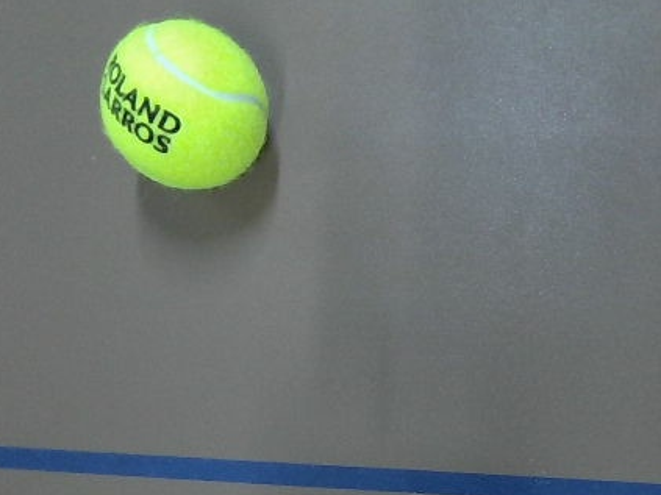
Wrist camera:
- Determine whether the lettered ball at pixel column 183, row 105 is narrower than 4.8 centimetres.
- Nope.
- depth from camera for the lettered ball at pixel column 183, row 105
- Around 28.4 centimetres.
